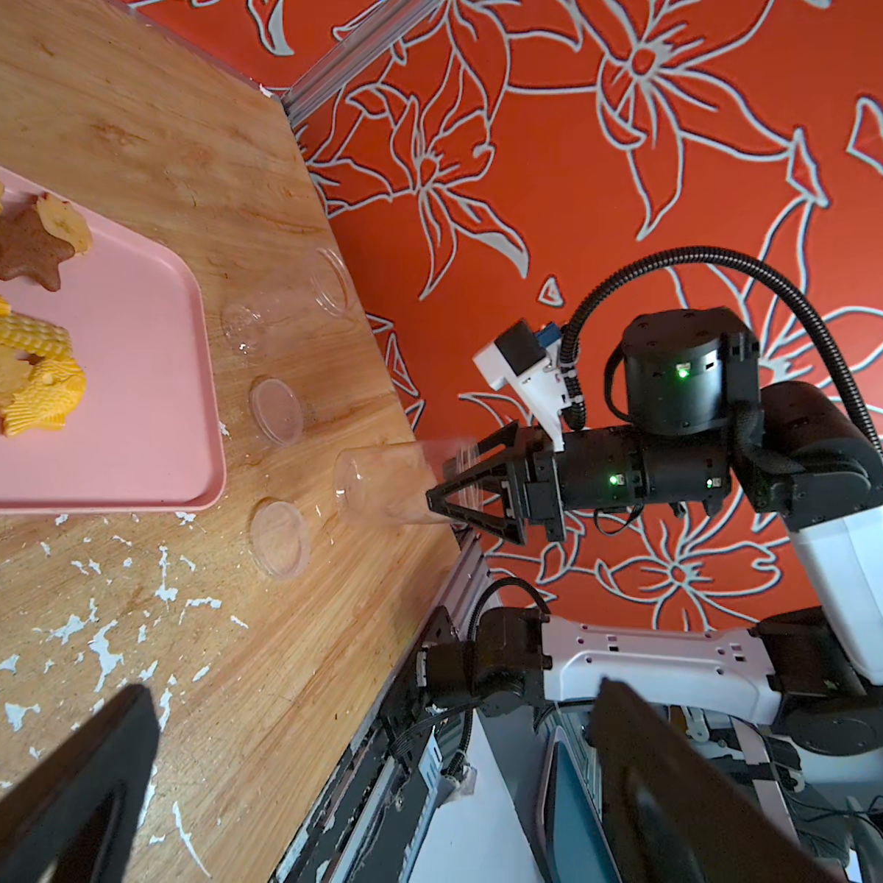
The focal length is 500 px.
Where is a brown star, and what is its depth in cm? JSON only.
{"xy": [30, 252], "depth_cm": 32.0}
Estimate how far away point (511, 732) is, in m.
0.720
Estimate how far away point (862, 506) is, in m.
0.317
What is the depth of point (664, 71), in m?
0.623
